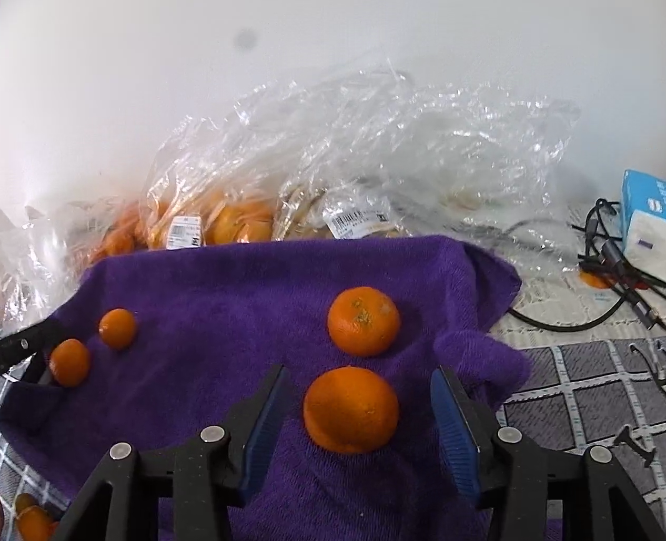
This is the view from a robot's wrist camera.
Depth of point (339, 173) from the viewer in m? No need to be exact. about 0.28 m
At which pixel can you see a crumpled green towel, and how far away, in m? I can't tell, because I don't see any crumpled green towel.
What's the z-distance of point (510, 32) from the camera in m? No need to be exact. about 0.23 m
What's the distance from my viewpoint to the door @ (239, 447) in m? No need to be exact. I can't answer that: there isn't a door in the photo.
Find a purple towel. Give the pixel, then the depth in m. (228, 300), 0.24 m
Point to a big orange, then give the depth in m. (352, 409), 0.12 m
